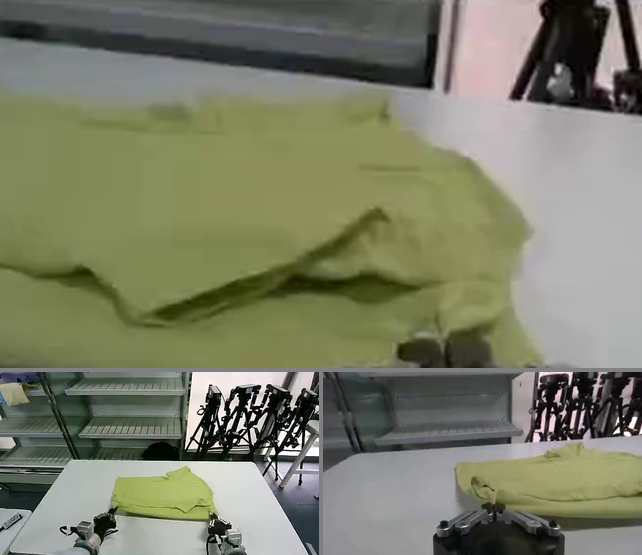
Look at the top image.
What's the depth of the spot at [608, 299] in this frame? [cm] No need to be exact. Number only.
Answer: 29
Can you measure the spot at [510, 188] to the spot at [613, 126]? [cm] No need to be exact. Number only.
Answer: 19
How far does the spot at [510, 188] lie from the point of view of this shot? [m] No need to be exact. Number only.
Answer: 0.40
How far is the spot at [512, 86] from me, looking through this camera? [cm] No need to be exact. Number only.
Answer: 136
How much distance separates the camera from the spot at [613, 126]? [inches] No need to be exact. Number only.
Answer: 21
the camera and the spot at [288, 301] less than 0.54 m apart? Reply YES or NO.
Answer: YES
